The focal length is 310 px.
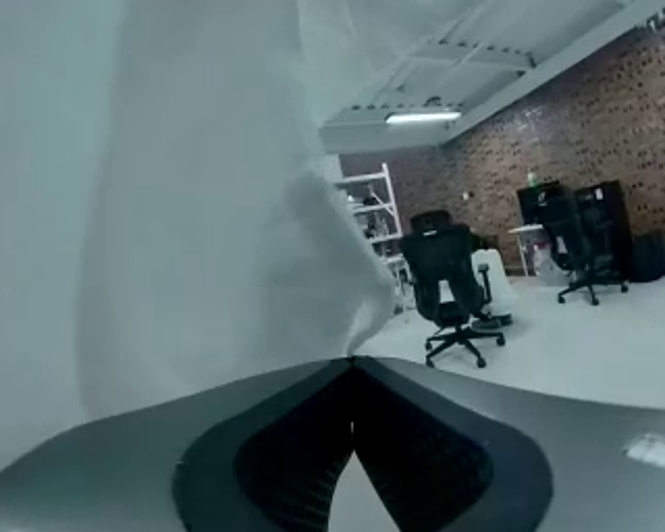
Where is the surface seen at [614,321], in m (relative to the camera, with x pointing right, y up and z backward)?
(2.131, -0.533, -1.962)

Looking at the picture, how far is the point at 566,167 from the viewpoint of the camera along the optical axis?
311.4cm

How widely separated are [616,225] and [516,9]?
2397 millimetres

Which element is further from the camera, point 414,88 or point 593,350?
point 414,88

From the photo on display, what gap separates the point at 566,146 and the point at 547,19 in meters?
1.500

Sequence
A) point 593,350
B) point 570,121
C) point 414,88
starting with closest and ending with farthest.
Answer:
point 593,350 < point 570,121 < point 414,88

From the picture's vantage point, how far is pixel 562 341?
2023mm

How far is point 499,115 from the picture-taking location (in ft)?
12.467

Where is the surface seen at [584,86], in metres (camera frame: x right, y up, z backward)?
(2.864, 1.868, -2.530)

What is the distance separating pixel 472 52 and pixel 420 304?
8.386 ft

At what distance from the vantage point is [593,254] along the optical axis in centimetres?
238.3

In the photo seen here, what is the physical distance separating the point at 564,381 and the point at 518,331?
35.44 inches

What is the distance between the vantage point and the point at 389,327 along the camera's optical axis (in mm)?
3559

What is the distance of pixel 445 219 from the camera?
2.080 meters

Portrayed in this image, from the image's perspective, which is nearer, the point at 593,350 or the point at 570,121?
the point at 593,350

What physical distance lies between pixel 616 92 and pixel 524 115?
4.198 feet

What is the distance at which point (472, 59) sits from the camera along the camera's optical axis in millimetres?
2784

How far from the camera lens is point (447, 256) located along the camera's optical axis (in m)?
2.095

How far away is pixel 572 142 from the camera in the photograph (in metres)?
2.932

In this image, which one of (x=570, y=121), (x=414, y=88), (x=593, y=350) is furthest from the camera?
(x=414, y=88)

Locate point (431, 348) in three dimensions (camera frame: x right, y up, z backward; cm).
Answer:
(82.9, -71.8, -265.3)

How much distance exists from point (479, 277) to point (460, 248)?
42.3 centimetres

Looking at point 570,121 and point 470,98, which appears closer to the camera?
point 570,121
